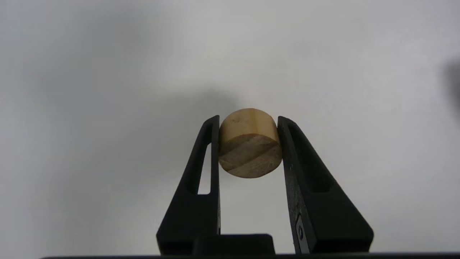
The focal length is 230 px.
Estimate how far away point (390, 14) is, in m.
0.146
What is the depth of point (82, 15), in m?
0.169
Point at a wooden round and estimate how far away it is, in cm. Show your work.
Position in the image: (249, 146)
Edges: (250, 108), (250, 177)
Apparent size = 177 - 108 = 69 px
Real size: about 3.8 cm
Depth = focal length * real size / apparent size = 230 * 3.8 / 69 = 12.7 cm
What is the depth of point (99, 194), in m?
0.218
